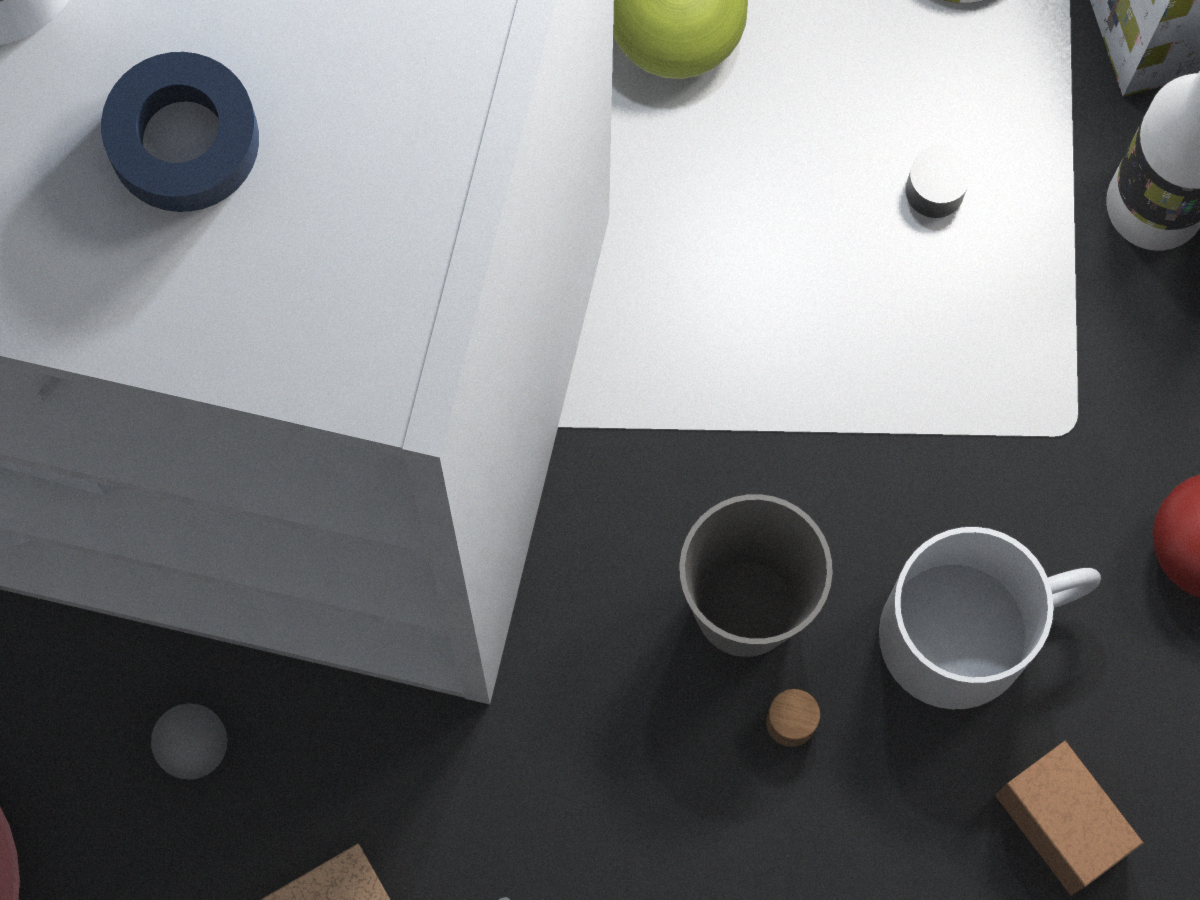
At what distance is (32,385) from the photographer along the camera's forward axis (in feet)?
4.482

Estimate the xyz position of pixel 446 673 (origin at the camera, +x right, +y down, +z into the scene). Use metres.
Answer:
(-0.088, 0.128, 1.733)

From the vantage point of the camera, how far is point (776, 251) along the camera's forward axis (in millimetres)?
1809

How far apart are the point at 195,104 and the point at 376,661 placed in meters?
0.603

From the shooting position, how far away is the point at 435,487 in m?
1.210

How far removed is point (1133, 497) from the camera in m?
1.776

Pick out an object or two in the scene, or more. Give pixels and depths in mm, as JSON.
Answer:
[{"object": "cup", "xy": [754, 573], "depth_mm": 1760}, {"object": "box", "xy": [1068, 818], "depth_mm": 1678}]

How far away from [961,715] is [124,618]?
0.487 m

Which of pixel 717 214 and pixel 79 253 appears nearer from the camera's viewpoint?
pixel 79 253

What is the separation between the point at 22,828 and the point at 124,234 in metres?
0.643

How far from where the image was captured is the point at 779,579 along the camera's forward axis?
176.0cm

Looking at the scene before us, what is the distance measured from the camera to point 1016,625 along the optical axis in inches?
69.04

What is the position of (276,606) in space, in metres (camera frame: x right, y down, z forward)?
(-0.186, 0.090, 1.742)

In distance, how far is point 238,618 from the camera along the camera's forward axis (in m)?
1.741

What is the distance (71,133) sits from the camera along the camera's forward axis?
1187 mm

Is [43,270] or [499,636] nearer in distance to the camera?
[43,270]

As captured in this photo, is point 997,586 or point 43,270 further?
point 997,586

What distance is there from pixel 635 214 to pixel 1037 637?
0.355m
